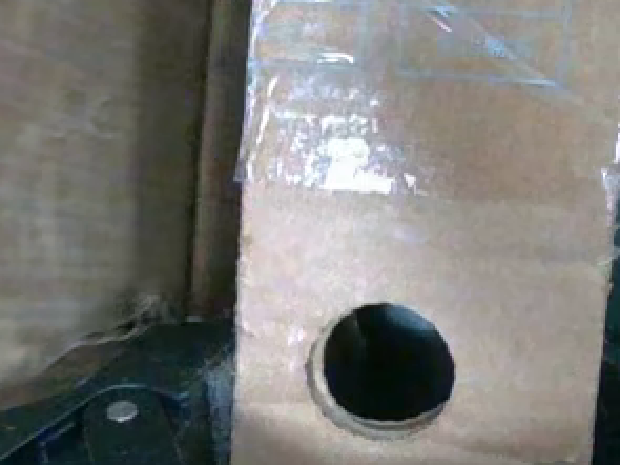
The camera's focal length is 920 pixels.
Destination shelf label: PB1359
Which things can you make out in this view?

Cardboard, clear tape, a round hole, dark gripper-like parts

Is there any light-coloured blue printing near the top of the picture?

Yes, there are faint blue printed lines near the top.

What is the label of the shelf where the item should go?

The destination shelf label is PB1359.

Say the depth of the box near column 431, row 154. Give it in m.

0.127 metres

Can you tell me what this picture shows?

It is a close-up of a brown cardboard piece with a round hole and shiny clear tape, with more brown cardboard-like material and a dark mechanical part to the left.

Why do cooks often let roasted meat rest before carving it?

Resting helps the meat hold on to its juices when it is cut.

